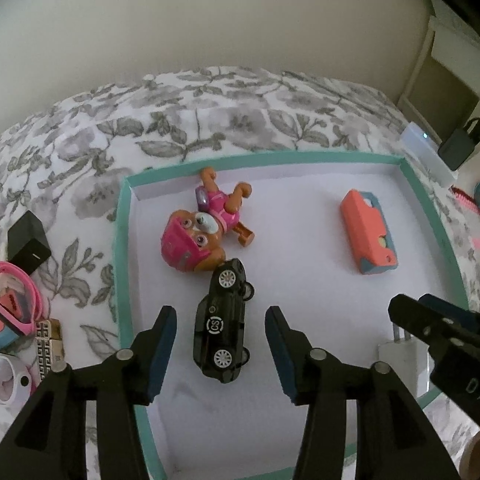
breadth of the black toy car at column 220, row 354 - 1 inch
